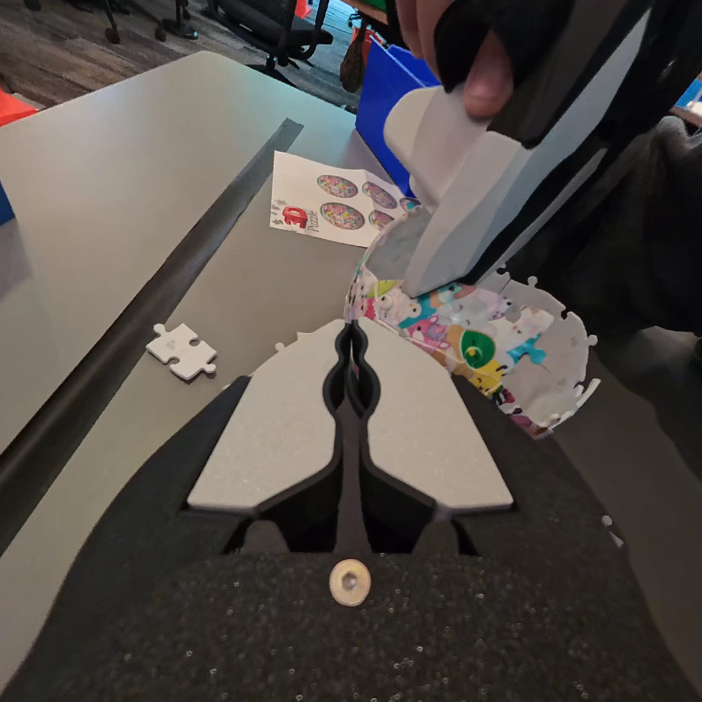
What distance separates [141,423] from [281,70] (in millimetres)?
3323

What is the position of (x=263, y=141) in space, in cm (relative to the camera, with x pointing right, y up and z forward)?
(-9.9, 23.8, 38.1)

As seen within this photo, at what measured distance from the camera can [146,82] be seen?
372mm

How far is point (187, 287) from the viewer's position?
0.221m

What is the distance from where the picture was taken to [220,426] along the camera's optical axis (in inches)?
3.16

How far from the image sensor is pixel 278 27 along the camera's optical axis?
160.6 cm

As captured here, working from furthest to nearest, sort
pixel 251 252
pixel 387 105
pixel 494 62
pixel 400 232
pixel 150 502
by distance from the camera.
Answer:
pixel 387 105
pixel 251 252
pixel 400 232
pixel 494 62
pixel 150 502

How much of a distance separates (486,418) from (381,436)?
2.6 centimetres

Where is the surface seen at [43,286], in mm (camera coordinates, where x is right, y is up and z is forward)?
(-169, 36, 189)

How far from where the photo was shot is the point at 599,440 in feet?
0.854

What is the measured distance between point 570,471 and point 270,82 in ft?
2.038

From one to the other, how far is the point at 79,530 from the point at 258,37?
7.611ft

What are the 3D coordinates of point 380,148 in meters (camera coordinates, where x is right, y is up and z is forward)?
(0.040, 0.271, 0.447)

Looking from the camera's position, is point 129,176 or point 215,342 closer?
point 215,342

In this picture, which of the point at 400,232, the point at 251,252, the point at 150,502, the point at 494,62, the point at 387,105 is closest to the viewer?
the point at 150,502

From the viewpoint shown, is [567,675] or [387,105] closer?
[567,675]

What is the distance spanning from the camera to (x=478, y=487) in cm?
6.6

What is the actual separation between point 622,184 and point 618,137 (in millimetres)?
162

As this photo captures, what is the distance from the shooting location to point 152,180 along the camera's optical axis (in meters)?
0.274

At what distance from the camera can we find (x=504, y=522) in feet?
0.199

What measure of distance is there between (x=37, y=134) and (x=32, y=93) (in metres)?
1.804

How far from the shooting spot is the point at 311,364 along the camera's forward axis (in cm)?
10.0

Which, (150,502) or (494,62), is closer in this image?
(150,502)
